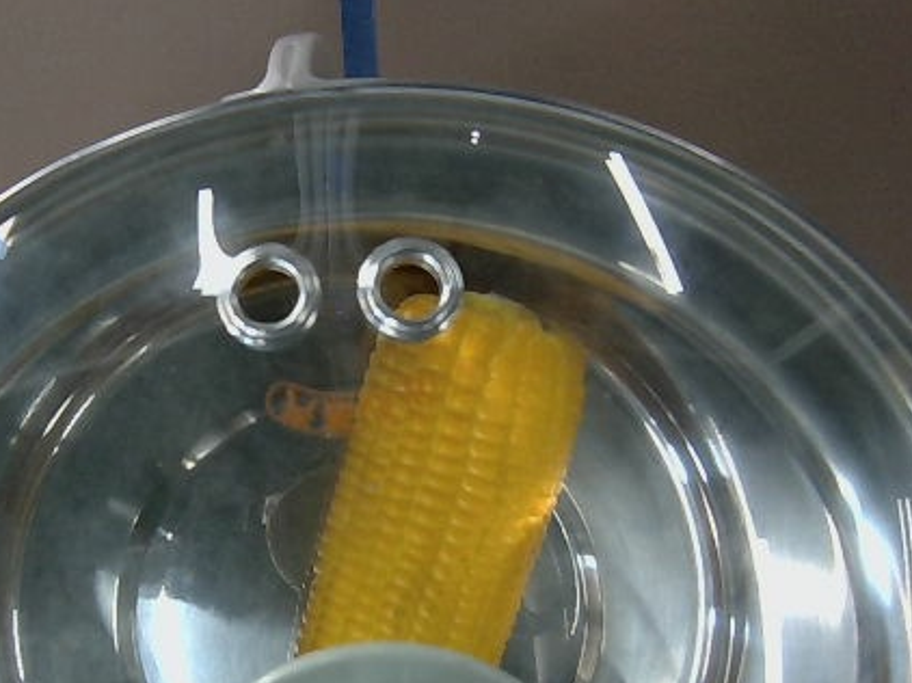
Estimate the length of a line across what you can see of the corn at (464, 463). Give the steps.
Real size ≈ 5.0 cm
Edge pixels: (346, 444), (565, 480)
Size in the image = √((565 − 346)² + (480 − 444)²) = 222 px
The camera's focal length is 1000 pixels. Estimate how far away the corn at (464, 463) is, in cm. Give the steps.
Depth = focal length × real size / size in the image = 1000 × 5.0 / 222 = 22.5 cm
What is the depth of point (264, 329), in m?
0.219
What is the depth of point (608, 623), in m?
0.277
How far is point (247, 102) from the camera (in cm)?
17.6
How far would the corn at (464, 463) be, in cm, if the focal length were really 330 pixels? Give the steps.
Depth = focal length × real size / size in the image = 330 × 5.0 / 222 = 7.4 cm
